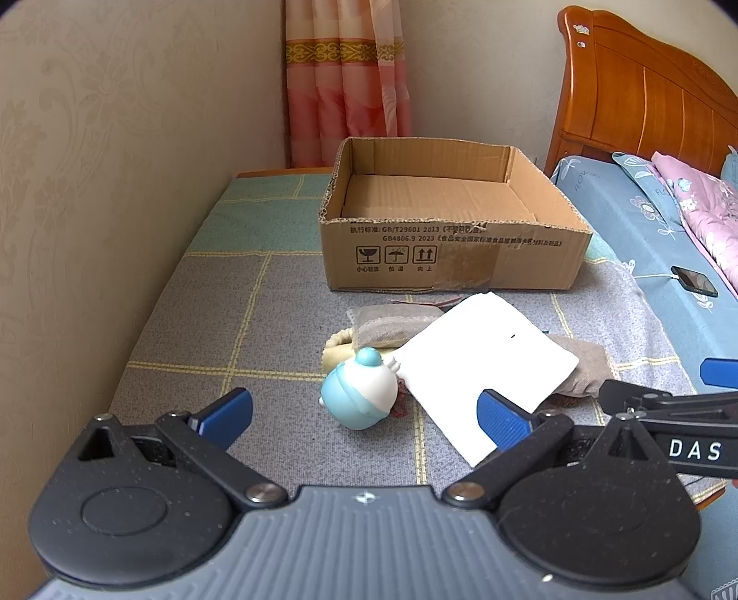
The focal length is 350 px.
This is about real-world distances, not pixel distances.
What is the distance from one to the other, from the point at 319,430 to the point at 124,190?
0.285m

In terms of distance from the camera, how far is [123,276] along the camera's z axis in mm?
273

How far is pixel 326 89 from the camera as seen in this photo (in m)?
0.724

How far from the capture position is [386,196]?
420 millimetres

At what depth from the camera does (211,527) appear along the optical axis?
0.154 ft

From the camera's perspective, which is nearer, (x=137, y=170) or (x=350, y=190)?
(x=137, y=170)

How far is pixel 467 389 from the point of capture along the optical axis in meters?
0.219

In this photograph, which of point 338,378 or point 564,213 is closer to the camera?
point 338,378

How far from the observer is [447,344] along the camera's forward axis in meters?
0.235

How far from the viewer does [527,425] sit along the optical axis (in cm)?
9.5

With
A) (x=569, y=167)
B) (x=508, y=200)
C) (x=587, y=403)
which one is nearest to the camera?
(x=587, y=403)

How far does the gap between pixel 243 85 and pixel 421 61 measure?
0.776 meters

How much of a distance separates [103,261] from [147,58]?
0.222 metres

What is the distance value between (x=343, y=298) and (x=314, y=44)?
0.728 metres

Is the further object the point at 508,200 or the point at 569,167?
the point at 569,167

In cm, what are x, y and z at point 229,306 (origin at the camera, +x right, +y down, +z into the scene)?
(-12.7, -0.4, 30.7)

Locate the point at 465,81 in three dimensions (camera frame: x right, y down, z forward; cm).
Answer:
(36.4, -82.7, 100.1)

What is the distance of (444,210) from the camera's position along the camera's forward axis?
398 mm

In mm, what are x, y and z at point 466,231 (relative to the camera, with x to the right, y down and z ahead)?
(83, -65, 267)

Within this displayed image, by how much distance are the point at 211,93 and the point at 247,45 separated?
0.188 meters

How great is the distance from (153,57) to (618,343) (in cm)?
56.9

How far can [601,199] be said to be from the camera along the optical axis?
2.560ft

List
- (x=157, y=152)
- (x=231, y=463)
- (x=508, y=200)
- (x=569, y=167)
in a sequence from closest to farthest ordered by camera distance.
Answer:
(x=231, y=463) → (x=157, y=152) → (x=508, y=200) → (x=569, y=167)
